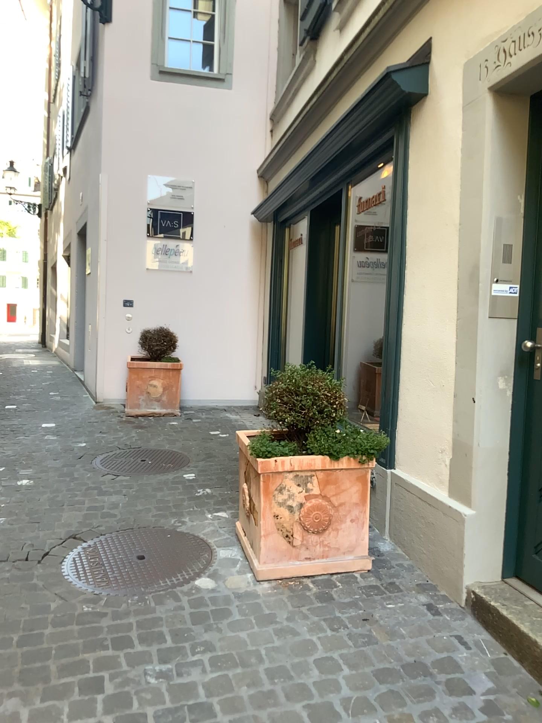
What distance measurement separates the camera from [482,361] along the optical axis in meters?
2.49

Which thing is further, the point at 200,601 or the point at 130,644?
the point at 200,601

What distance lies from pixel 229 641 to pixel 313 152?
3.27m

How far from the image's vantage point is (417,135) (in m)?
3.02

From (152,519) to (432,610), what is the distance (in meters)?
1.61

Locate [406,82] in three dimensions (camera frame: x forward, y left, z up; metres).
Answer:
(2.92, -0.65, 1.35)

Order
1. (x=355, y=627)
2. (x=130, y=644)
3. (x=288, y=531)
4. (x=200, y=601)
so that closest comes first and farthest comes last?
(x=130, y=644) → (x=355, y=627) → (x=200, y=601) → (x=288, y=531)

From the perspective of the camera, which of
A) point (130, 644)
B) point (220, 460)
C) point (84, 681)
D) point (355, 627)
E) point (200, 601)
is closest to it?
point (84, 681)

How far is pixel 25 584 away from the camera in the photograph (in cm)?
263

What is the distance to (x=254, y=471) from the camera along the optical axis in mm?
2920

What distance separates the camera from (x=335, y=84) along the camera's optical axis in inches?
162

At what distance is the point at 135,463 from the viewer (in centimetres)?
443

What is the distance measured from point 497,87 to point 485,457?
151 centimetres

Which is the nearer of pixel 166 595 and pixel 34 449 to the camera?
pixel 166 595

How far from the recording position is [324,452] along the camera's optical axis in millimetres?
2748

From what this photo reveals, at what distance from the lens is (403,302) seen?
3.13 meters

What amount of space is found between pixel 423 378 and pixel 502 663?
4.25ft

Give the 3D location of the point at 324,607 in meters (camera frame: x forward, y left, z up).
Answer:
(2.50, -0.22, -1.03)

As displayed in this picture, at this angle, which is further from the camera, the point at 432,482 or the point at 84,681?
the point at 432,482

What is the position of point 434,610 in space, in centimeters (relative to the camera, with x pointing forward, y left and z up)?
(252, -68, -105)

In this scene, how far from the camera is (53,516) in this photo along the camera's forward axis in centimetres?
339

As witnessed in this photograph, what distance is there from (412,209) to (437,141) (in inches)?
13.6

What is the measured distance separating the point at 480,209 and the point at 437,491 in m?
1.28
